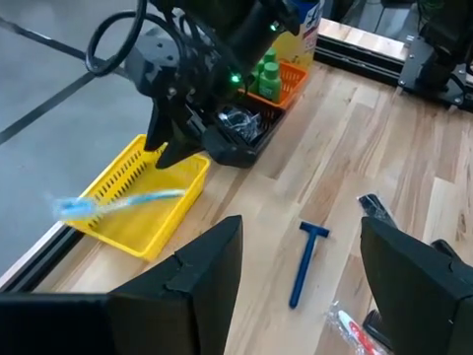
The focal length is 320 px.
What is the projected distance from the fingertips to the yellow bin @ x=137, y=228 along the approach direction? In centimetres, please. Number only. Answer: 27.4
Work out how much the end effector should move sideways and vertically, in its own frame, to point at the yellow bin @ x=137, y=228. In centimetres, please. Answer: 19.0 left, then 14.6 down
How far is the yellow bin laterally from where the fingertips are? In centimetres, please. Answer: 19.0 left
